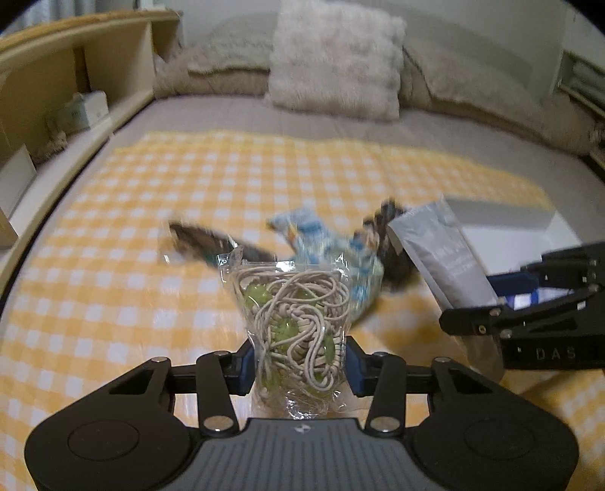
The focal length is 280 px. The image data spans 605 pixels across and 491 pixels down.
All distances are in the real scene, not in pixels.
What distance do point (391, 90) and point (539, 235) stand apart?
505 millimetres

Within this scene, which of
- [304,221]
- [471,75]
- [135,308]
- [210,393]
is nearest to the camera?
[210,393]

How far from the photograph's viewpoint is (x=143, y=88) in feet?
2.070

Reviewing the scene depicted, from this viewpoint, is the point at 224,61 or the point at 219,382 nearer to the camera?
the point at 219,382

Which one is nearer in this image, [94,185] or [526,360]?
[526,360]

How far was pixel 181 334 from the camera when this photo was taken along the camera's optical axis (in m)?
0.227

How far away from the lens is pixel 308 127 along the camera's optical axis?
568 millimetres

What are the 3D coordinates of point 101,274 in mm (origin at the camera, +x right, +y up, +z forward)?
(-215, 1, 248)

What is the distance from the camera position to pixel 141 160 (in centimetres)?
40.4

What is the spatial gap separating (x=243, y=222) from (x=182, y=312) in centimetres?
14.4

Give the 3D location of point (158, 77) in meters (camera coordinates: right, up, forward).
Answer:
(-0.426, 0.589, 0.603)

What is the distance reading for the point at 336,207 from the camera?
1.273 feet

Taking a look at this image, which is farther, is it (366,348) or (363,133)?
(363,133)

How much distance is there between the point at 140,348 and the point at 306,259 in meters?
0.171

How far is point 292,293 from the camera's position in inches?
5.69

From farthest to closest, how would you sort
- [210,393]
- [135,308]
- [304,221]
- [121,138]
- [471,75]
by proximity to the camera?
1. [471,75]
2. [121,138]
3. [304,221]
4. [135,308]
5. [210,393]

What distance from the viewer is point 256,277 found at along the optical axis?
0.152 metres

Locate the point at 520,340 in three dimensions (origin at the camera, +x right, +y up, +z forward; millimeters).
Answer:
(107, -32, 105)

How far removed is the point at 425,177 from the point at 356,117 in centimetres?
28.9

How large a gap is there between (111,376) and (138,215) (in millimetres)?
216

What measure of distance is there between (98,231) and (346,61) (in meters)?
0.652

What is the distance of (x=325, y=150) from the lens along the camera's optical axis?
49.2 cm

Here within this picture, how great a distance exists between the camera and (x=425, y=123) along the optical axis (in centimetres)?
68.0
